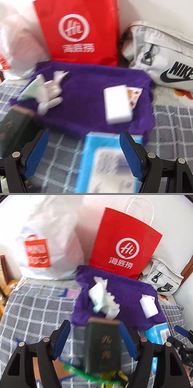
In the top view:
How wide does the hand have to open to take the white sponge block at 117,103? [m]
0.052 metres

